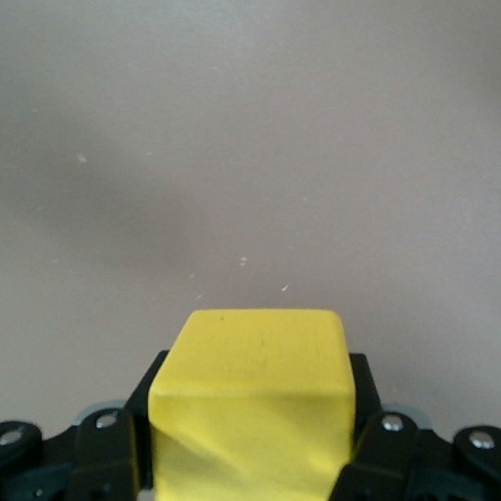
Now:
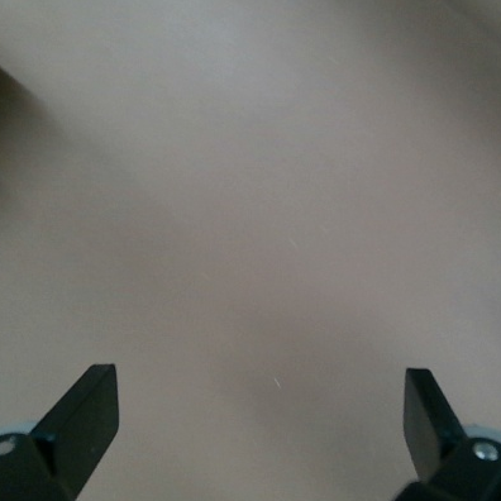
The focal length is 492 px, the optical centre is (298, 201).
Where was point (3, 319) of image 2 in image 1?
out of view
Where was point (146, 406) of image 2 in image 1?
out of view
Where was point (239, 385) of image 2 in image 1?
[21, 165]
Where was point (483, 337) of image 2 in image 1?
[416, 69]
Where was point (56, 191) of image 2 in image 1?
out of view
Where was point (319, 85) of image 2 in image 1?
out of view
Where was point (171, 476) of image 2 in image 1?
out of view
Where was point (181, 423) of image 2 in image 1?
out of view
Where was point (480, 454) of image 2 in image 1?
on the gripper
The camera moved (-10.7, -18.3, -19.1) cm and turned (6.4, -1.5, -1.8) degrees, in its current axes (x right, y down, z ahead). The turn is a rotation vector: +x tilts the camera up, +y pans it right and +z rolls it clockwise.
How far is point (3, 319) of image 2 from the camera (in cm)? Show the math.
In image 1: out of view, so can't triangulate
Depth ~ 51.0 cm
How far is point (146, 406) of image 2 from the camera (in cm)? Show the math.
In image 1: out of view, so can't triangulate
Depth ~ 50.7 cm
